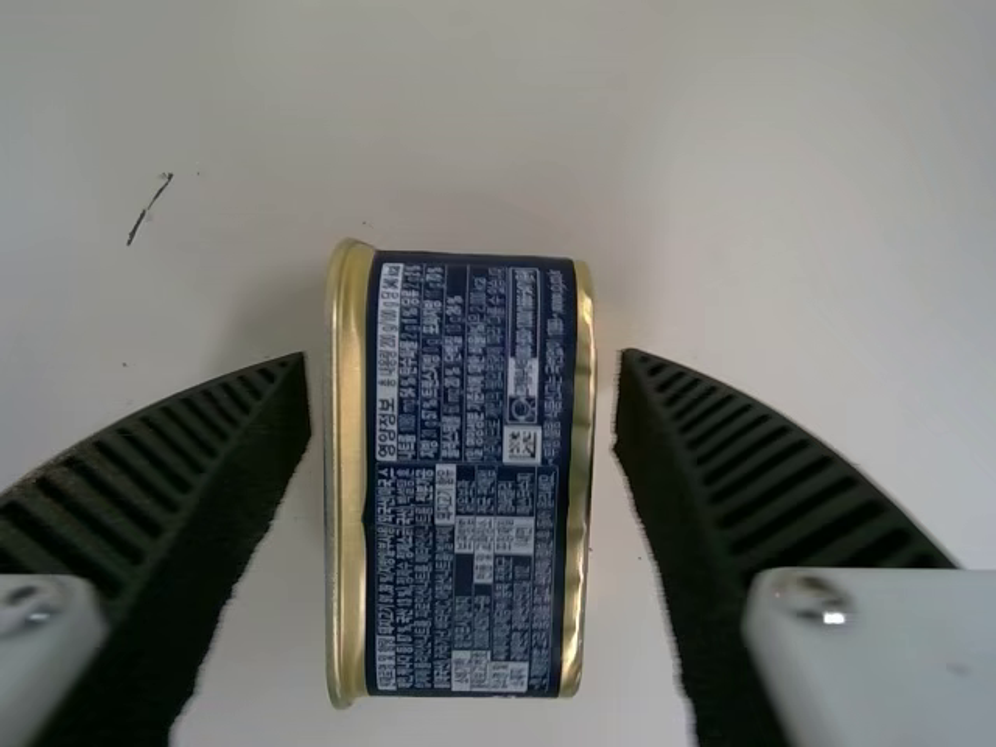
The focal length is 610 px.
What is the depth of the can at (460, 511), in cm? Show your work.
Physical size ≈ 9.1 cm
Edge pixels: (459, 695), (462, 253)
Size in pixels = sqrt((462 - 459)^2 + (695 - 253)^2) = 442 px
Depth = focal length * physical size / size in pixels = 610 * 9.1 / 442 = 12.6 cm
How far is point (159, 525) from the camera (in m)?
0.083
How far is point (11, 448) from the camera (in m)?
0.179
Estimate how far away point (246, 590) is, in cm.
17.9
